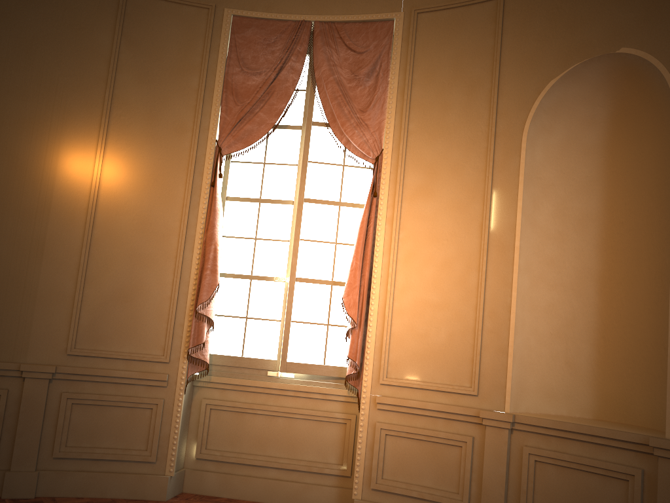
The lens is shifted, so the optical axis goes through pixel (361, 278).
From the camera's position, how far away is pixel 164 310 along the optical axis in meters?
4.30

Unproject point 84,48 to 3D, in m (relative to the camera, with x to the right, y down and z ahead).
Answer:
(-2.06, -1.71, 4.31)

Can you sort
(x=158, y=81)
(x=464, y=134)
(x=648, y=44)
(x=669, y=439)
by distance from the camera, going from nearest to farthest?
(x=669, y=439) < (x=648, y=44) < (x=464, y=134) < (x=158, y=81)

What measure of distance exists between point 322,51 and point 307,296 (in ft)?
6.28

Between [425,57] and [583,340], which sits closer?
[583,340]

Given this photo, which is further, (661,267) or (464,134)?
(464,134)

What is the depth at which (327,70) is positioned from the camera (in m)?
4.50

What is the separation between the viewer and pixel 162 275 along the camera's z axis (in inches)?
170

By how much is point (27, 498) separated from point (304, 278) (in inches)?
94.2

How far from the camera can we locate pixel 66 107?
13.9 ft

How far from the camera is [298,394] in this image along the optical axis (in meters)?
4.40

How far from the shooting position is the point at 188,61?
452cm

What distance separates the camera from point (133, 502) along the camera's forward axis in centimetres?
404

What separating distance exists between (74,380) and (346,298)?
79.3 inches

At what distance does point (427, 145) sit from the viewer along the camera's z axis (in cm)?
420

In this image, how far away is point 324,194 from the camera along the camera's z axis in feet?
14.8

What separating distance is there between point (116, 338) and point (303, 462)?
5.40 feet

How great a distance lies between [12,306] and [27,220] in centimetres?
61

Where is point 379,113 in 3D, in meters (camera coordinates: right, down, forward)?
(0.13, -1.24, 4.39)

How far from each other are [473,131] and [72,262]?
118 inches

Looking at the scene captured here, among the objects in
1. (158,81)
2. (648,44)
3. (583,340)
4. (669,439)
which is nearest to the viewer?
(669,439)

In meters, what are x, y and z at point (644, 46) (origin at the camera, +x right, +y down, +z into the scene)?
(1.67, -1.36, 3.42)
